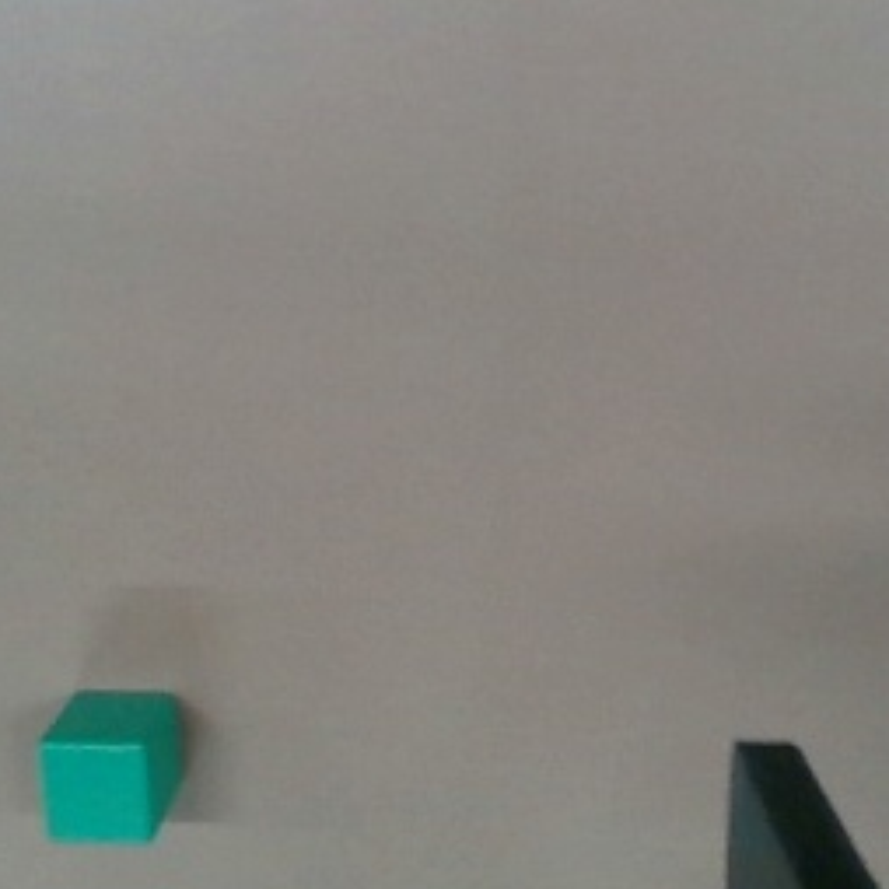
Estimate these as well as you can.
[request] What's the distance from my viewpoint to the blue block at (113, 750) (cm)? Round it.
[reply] Approx. 60 centimetres
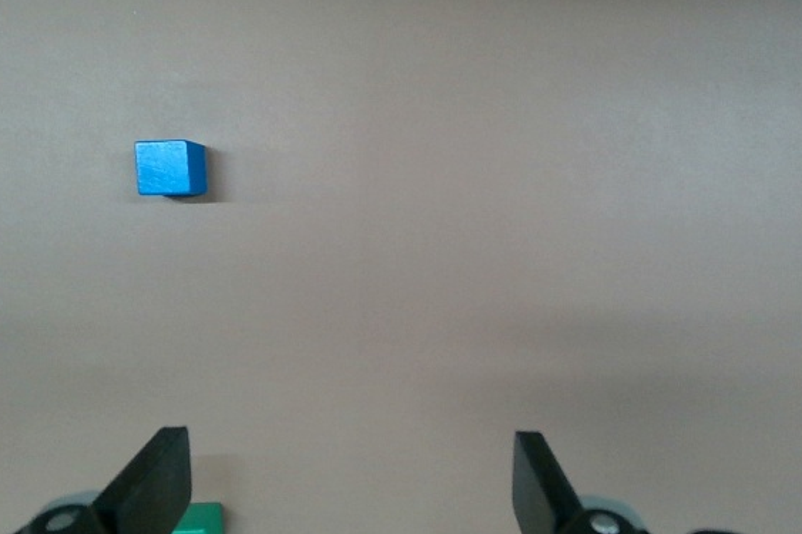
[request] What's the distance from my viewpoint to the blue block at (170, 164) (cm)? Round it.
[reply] Approx. 50 centimetres
